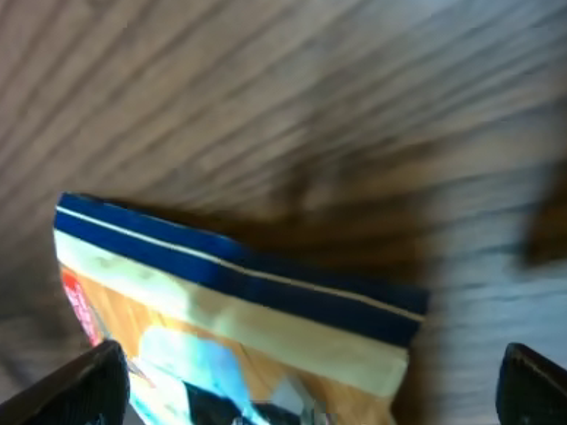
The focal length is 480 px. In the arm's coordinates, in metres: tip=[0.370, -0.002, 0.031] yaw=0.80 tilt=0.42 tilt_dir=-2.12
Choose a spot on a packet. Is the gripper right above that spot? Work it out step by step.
Packet: pixel (263, 341)
Spot straight below the gripper: (368, 263)
Gap right in the image ≈ -0.013 m
Gap up in the image ≈ -0.003 m
Image right, in the arm's axes = (cos(yaw), sin(yaw)) = (cos(0.80), sin(0.80)) = (0.697, 0.717)
Image up, in the arm's axes = (-sin(yaw), cos(yaw)) = (-0.717, 0.697)
Move = gap right * image right + gap up * image up = -0.013 * (0.697, 0.717) + (-0.003) * (-0.717, 0.697) = (-0.007, -0.011) m
Goal = tip + move = (0.370, -0.002) + (-0.007, -0.011) = (0.363, -0.013) m
Distance to move = sqrt((-0.007)^2 + (-0.011)^2) = 0.013 m
Lined up (within 0.02 m)? 0.013 < 0.02, so yes
